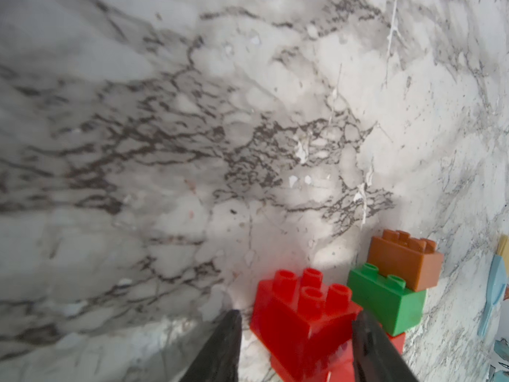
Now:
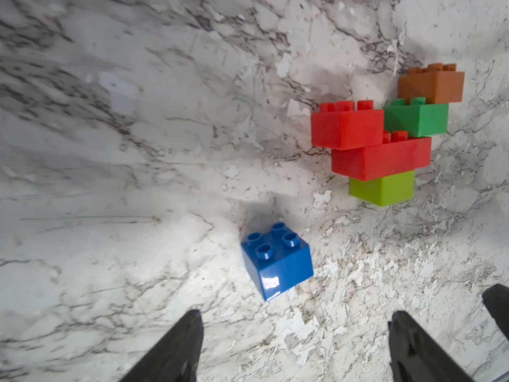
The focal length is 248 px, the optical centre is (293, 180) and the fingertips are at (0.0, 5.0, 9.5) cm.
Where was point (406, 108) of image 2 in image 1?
[383, 286]
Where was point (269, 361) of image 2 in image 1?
out of view
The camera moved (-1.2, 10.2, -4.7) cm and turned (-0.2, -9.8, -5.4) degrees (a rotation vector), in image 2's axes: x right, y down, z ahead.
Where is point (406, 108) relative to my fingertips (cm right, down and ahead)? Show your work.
Same point in image 1: (383, 286)
Lens distortion: small
Corrected for the turn = (383, 286) rotated by (0.2, 9.8, 5.4) degrees = (423, 304)
Parallax in y = 304 - 108 = 196 px
Pixels from centre = 304 - 180 = 124 px
Depth = (focal length * move down - pixels from centre * move ahead) / parallax = (248 * 10.2 - 124 * (-4.7)) / 196 = (2529.6 - (-582.8)) / 196 = 3112.4 / 196 = 15.9 cm
Right of the camera ~ 7.2 cm
Down from the camera ~ -4.3 cm
Offset = (right, down, depth) - fingertips = (7.2, -4.3, 15.9) - (0.0, 5.0, 9.5) = (7.2, -9.3, 6.4) cm
Between the fingers? no
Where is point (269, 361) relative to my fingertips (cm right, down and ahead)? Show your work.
Same point in image 1: out of view, so can't triangulate
Depth by eye ~ 18.1 cm
Right of the camera ~ -1.8 cm
Down from the camera ~ 12.4 cm
Offset = (right, down, depth) - fingertips = (-1.8, 12.4, 18.1) - (0.0, 5.0, 9.5) = (-1.8, 7.4, 8.6) cm
Between the fingers? no
